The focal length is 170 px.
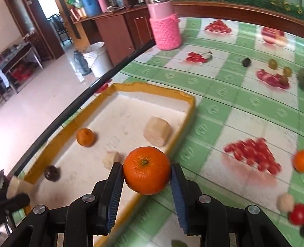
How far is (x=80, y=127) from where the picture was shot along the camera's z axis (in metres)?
0.302

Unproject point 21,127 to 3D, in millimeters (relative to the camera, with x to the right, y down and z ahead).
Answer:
(-1767, 56, 1750)

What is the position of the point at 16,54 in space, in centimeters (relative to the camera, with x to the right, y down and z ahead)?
(-267.1, -137.3, 227.5)

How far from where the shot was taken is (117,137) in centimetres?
28.3

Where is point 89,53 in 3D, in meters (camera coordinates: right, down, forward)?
(-0.699, -0.799, 1.689)

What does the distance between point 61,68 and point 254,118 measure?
3.130 meters

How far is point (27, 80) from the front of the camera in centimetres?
283.9

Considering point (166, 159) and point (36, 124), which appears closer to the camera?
point (166, 159)

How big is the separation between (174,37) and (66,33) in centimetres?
455.2

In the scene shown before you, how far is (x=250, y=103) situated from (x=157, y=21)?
31.2 centimetres

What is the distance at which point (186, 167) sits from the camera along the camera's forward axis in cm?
22.3

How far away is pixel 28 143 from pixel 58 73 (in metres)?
1.524

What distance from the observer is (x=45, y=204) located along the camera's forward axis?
21.7cm

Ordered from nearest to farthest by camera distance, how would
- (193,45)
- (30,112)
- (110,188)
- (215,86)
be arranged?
(110,188) < (215,86) < (193,45) < (30,112)

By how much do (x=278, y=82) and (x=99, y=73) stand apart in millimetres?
1937

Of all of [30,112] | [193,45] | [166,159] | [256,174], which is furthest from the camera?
[30,112]

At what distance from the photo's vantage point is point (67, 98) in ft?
6.056

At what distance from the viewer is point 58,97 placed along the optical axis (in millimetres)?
1948

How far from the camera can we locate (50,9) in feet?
9.246

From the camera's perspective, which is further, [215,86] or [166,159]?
[215,86]

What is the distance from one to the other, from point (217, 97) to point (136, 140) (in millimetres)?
168

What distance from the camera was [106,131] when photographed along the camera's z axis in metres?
0.297

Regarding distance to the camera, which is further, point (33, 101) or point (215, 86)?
point (33, 101)
